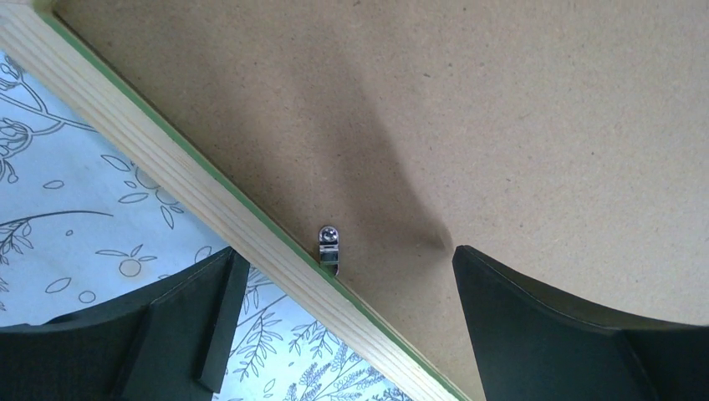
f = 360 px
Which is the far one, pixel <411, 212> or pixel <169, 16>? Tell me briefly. Looks like pixel <411, 212>.
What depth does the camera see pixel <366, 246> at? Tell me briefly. Close to 15.2 cm.
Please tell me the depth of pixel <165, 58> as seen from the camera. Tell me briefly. Maybe 12.0 cm.
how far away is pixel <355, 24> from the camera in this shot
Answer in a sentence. It's 12.4 cm away.
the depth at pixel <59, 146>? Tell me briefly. Around 13.1 cm.
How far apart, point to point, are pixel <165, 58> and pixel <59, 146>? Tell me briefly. 5.4 cm or so.
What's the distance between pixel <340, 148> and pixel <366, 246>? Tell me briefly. roughly 4.3 cm
